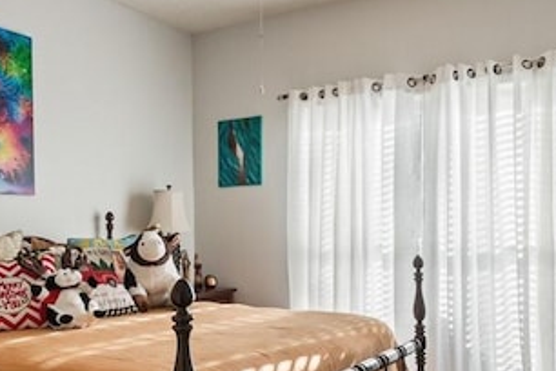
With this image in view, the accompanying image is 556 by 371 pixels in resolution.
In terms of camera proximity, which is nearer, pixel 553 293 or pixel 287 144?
pixel 553 293

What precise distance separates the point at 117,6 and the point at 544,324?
339cm

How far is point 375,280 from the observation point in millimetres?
3589

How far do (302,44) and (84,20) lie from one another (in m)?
1.43

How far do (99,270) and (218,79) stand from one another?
2.05 meters

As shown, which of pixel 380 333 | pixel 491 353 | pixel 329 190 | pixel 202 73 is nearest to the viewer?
pixel 380 333

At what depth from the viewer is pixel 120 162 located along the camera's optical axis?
4.05 meters

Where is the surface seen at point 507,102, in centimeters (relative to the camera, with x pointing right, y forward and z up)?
(130, 321, 46)

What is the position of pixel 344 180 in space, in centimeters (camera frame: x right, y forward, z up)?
(44, 372, 2)

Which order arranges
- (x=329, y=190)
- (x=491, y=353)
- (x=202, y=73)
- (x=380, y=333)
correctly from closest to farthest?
(x=380, y=333)
(x=491, y=353)
(x=329, y=190)
(x=202, y=73)

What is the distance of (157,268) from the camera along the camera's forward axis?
10.4 feet

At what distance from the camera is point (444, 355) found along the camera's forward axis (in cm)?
329

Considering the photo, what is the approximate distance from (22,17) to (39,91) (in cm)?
42

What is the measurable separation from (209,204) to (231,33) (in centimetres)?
130

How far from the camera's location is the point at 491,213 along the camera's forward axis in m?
3.19

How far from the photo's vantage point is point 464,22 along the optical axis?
3476mm

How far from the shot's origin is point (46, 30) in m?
3.66

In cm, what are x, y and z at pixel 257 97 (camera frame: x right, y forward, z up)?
(-14, 431, 63)

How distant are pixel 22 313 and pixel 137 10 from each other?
2.48 meters

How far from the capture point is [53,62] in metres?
3.68

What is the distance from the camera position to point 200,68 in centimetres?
466

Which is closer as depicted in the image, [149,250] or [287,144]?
[149,250]

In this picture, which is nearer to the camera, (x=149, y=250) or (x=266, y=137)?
(x=149, y=250)
